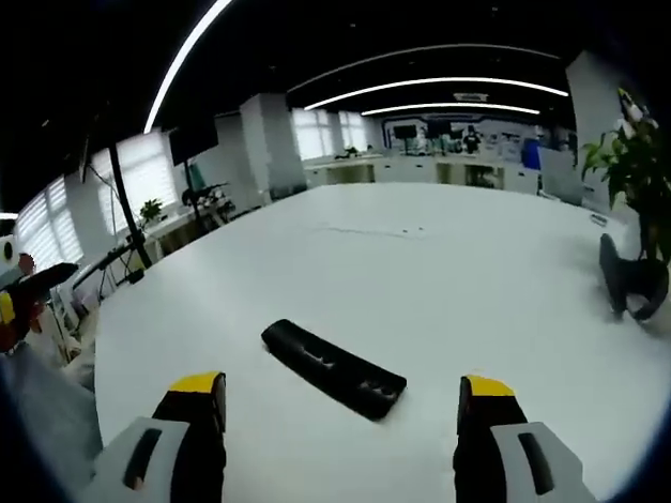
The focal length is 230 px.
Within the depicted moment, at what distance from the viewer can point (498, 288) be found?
0.755 ft

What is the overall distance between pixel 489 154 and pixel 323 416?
9.804 ft

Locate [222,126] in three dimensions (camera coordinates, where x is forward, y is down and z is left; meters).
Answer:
(3.383, -2.370, 2.109)

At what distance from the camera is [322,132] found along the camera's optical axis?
454.4 cm

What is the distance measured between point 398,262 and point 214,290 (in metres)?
0.31

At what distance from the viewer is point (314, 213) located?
67.1cm

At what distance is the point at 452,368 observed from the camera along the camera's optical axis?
155mm

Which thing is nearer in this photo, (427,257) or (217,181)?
(427,257)

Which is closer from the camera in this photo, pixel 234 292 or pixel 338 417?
pixel 338 417

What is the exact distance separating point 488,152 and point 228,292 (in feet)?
9.79

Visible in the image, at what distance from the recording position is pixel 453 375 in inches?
5.86

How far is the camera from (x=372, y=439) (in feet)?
0.38

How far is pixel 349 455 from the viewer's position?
107mm

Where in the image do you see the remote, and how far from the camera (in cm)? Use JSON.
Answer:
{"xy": [333, 367], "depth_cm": 16.6}

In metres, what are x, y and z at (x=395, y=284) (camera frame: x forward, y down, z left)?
(0.283, 0.042, -0.077)

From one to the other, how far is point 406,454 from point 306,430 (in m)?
0.07

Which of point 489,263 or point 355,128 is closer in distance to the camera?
point 489,263

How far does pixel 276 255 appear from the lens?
0.43 metres
